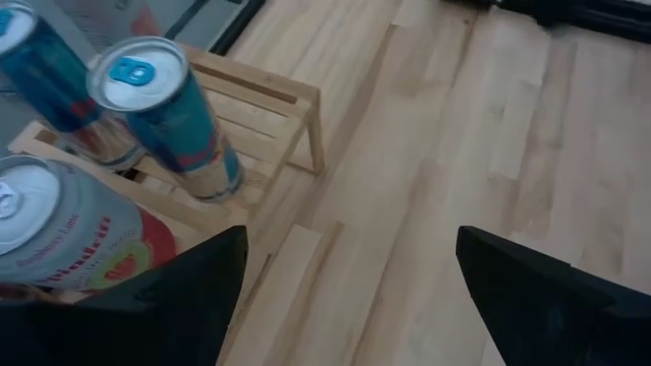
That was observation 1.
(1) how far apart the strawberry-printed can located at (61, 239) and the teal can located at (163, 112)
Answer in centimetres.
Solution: 8.1 centimeters
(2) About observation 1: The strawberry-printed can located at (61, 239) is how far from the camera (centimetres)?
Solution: 16.2 centimeters
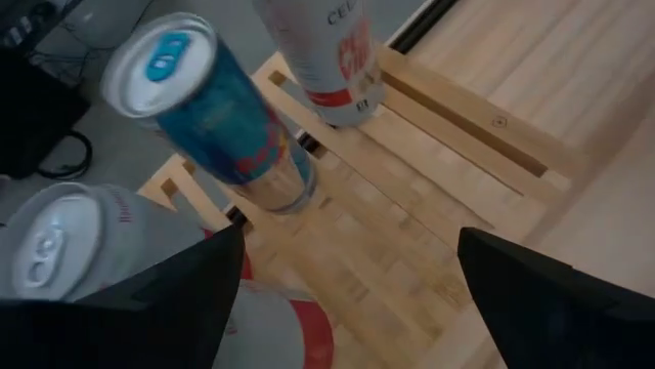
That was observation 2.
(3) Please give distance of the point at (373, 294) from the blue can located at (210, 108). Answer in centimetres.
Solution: 14.4 centimeters
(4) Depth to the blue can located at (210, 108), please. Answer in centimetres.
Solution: 13.3 centimeters
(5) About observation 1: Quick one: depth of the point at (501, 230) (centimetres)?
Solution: 44.6 centimeters
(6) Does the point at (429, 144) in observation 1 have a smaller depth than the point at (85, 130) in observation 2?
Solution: Yes
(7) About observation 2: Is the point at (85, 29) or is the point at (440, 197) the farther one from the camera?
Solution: The point at (85, 29)
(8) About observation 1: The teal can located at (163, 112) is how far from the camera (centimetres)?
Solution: 18.0 centimeters
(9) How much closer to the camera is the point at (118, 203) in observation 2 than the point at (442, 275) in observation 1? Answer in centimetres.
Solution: 28.3 centimeters
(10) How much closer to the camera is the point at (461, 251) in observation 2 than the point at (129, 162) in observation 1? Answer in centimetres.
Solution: 18.6 centimeters
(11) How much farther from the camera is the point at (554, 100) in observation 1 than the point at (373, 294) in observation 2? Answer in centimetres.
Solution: 32.7 centimeters
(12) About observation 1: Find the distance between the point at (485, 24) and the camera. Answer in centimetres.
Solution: 60.5 centimeters
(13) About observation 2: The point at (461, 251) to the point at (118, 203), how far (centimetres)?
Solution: 13.8 centimeters
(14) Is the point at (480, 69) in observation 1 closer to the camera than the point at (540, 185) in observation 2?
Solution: No
